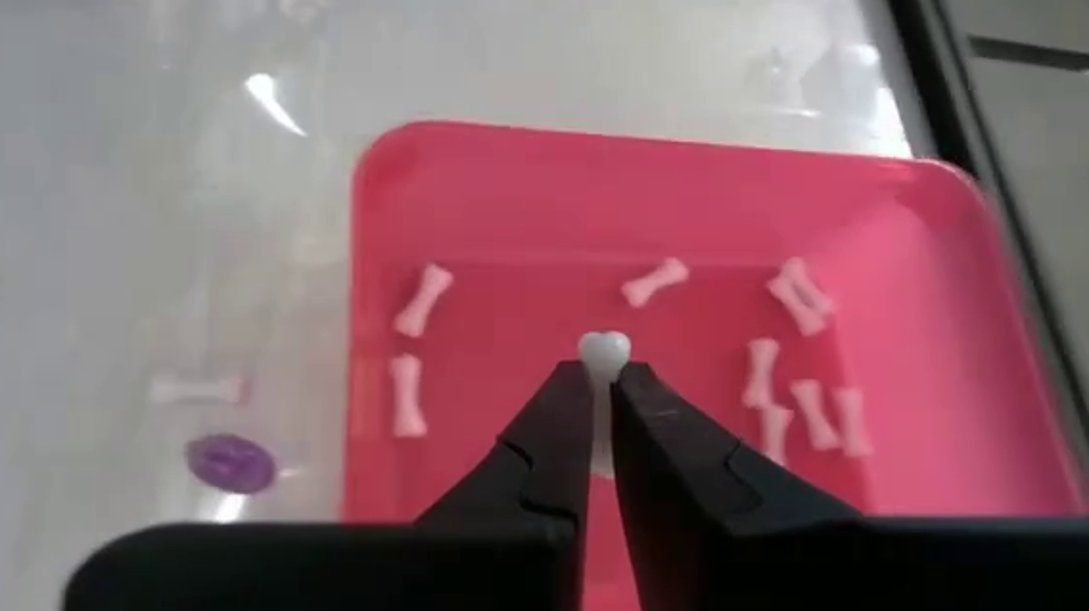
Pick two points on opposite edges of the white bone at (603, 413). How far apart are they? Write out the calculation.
Actual size ≈ 2.4 cm
Endpoints: (603, 332), (603, 475)
Size in the image = 475 - 332 = 143 px
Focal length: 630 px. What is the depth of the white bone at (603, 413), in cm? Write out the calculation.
Depth = focal length · actual size / size in the image = 630 · 2.4 / 143 = 10.6 cm
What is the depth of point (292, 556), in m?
0.034
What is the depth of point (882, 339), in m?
0.218
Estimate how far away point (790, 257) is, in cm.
23.3
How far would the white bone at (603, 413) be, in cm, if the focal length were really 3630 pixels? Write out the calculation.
Depth = focal length · actual size / size in the image = 3630 · 2.4 / 143 = 60.9 cm
